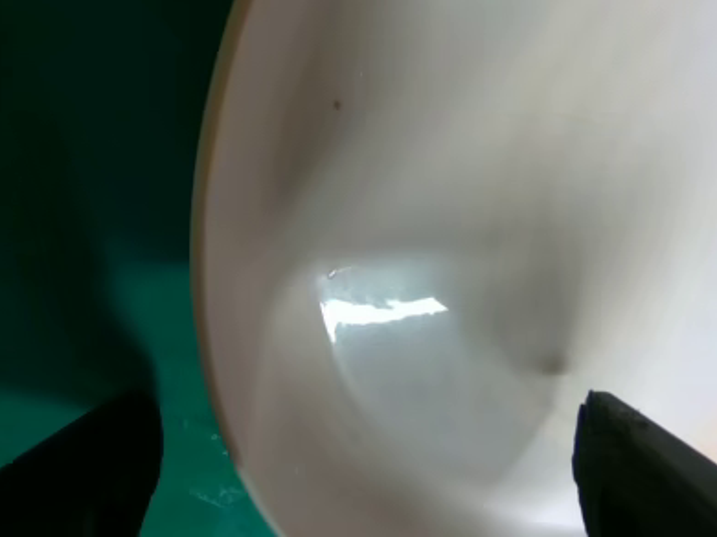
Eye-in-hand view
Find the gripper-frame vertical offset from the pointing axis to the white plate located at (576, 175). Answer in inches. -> 1.4 in up
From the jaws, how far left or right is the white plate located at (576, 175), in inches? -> 1.3 in to the right
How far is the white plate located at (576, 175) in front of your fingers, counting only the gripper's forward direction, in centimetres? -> 1.6 cm
